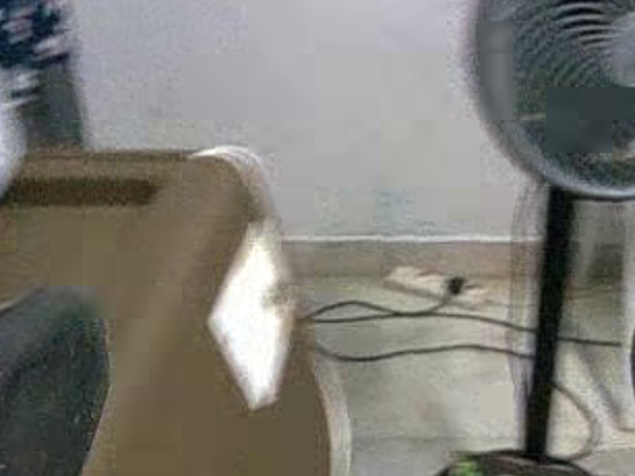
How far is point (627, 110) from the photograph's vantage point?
27.63 inches

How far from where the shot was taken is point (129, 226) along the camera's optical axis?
0.392 metres

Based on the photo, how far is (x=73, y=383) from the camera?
0.089 meters

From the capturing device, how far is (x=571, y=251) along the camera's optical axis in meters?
0.878

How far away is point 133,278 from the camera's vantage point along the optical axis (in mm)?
326

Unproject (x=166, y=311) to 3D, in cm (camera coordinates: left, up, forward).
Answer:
(5.5, -2.7, 30.6)

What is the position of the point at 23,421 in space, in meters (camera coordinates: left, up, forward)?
(0.026, -0.016, 0.074)

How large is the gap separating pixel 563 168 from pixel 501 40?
0.399 feet

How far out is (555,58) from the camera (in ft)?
2.255

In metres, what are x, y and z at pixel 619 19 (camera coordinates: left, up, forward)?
(-0.240, 0.172, 0.673)

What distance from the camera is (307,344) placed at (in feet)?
1.526

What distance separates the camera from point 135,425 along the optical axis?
259 mm

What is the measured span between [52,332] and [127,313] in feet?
0.726

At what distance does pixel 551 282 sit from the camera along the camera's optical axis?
35.18 inches
